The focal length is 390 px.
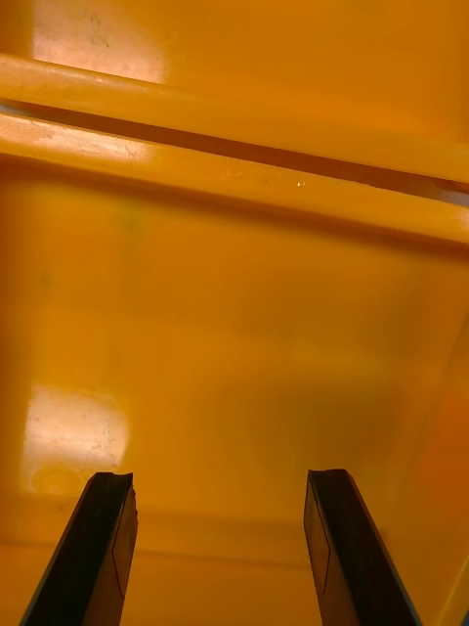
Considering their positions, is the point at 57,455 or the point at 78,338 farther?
the point at 57,455

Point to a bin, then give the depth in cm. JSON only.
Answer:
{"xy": [235, 293], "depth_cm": 24.1}

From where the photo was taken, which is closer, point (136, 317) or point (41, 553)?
point (136, 317)

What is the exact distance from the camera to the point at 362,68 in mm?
207

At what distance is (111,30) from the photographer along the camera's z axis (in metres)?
0.195

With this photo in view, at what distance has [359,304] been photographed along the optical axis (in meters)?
0.248

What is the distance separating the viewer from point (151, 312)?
242 mm

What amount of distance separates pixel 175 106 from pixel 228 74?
0.243 ft

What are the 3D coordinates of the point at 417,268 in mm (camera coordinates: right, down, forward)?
(122, -22, 243)

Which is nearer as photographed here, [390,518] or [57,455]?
[57,455]

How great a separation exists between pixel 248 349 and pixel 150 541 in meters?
0.178

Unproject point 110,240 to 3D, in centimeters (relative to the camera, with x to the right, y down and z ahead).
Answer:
(-6.8, -3.8, 22.7)

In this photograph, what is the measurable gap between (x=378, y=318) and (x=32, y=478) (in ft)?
0.874

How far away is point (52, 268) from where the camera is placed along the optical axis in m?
0.230

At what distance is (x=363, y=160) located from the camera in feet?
0.517

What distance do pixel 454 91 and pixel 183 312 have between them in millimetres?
201

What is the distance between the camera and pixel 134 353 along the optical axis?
0.249 m

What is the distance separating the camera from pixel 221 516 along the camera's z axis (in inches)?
11.55
